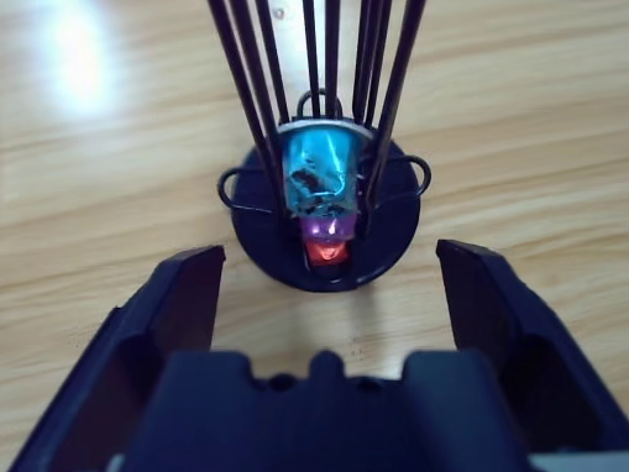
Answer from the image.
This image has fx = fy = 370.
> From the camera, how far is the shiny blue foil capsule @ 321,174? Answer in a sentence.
It's 4.6 inches away.
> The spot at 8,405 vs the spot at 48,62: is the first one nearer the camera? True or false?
True
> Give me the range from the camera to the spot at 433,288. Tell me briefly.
About 8.0 inches.
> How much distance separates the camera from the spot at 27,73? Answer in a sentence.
The camera is 10.3 inches from the spot at 27,73.
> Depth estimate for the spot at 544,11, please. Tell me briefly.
10.5 inches from the camera.
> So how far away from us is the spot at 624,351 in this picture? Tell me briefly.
Approximately 7.4 inches.
